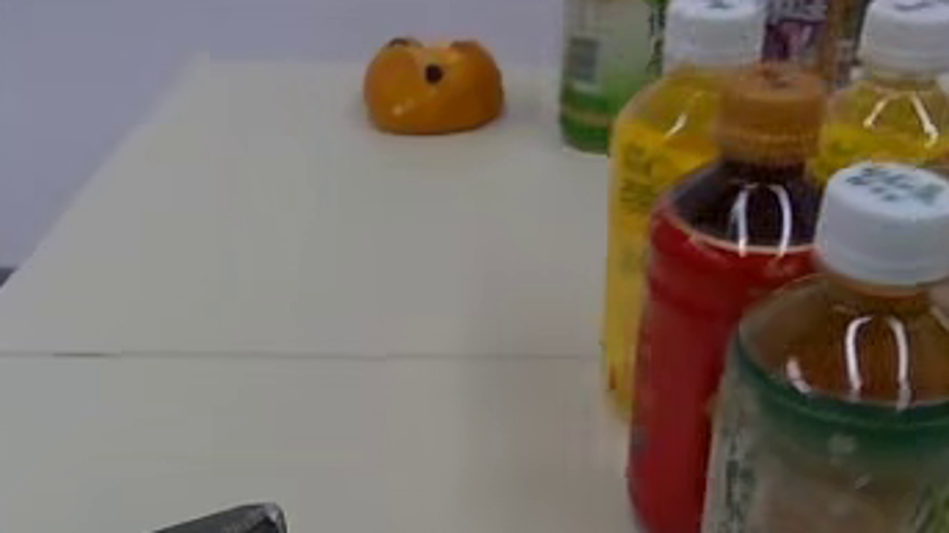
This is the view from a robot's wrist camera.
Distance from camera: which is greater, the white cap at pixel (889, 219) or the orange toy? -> The orange toy, it's more distant.
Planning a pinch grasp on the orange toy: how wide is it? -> 52mm or so.
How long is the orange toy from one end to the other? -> Estimated 82mm.
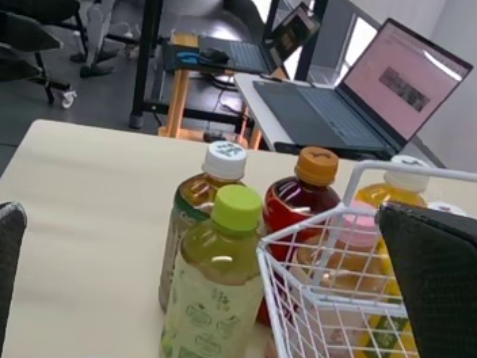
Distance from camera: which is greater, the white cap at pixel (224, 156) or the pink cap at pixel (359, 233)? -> The white cap, it's more distant.
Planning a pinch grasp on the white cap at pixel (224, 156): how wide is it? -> 29mm or so.
